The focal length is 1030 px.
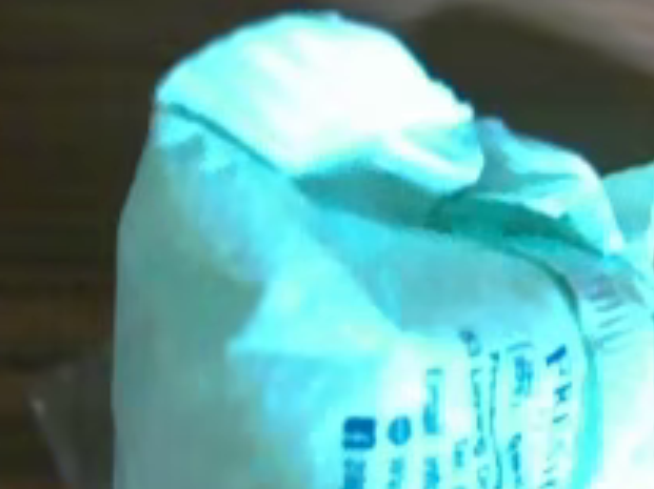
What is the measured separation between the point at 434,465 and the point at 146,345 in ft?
0.067

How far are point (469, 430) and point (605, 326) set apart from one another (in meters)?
0.021

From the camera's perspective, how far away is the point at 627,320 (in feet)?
0.276

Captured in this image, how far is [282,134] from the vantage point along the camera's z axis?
0.251 ft

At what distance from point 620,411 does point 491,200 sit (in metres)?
0.021

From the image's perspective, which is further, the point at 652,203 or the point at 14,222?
the point at 652,203

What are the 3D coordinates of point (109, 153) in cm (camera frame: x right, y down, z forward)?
(-2.1, -0.8, 9.7)

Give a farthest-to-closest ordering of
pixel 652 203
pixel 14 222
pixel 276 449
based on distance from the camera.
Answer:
pixel 652 203 → pixel 14 222 → pixel 276 449

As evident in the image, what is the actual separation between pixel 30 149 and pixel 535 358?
0.050 m

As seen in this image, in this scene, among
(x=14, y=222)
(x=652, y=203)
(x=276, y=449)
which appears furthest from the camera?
(x=652, y=203)

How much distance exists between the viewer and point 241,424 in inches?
2.48

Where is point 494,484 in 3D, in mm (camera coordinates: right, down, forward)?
(11, 16, 67)

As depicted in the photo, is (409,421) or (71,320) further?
(71,320)

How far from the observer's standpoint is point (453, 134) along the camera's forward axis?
8.7 cm

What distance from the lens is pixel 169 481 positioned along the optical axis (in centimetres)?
6.5

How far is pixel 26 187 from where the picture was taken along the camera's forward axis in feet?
0.311

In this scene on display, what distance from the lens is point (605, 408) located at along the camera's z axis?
80 millimetres

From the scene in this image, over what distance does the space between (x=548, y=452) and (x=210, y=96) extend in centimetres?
3.5

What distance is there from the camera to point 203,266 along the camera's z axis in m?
0.067

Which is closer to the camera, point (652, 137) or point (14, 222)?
point (14, 222)

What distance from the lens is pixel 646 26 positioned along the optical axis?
0.371ft

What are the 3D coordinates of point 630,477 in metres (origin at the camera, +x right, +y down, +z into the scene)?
(0.025, 0.019, 0.084)
